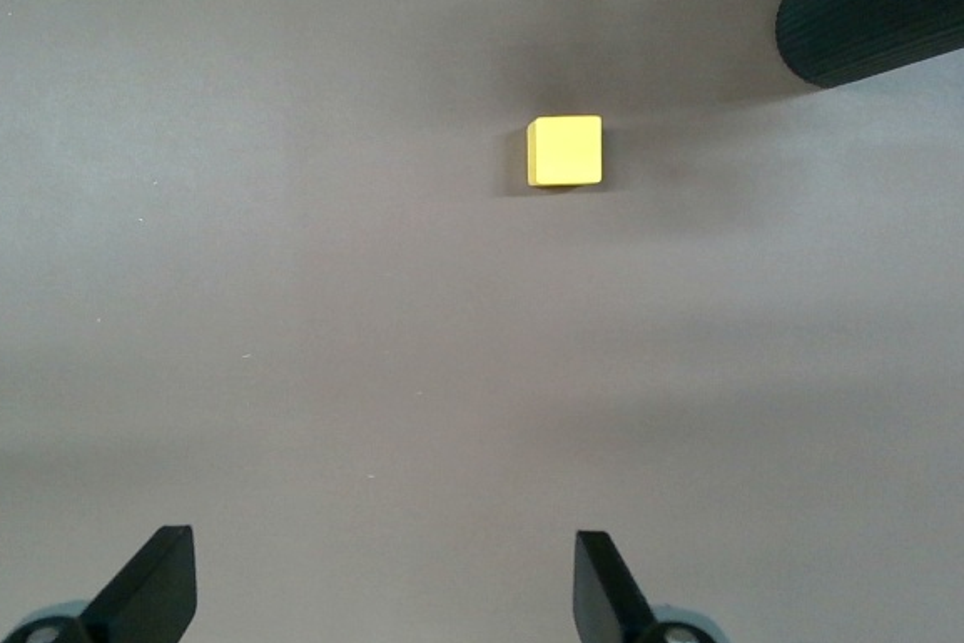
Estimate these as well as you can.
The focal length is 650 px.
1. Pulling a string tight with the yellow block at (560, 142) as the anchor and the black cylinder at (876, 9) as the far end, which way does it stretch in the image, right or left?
right
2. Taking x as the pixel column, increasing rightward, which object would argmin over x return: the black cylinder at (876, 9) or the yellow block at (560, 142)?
the yellow block
